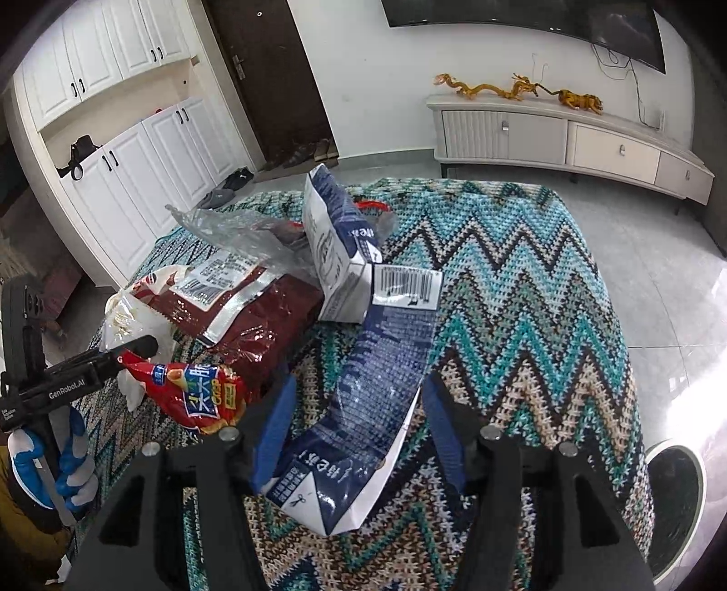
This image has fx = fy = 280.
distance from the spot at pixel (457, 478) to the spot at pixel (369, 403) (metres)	0.045
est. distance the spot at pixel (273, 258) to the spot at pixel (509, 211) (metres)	0.203
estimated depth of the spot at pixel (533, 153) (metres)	0.923
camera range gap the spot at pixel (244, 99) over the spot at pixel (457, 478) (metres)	1.722
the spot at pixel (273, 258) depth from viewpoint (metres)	0.185
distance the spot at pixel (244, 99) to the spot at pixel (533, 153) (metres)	2.273
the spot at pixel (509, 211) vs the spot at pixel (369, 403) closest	spot at pixel (369, 403)
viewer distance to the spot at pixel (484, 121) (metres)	0.896
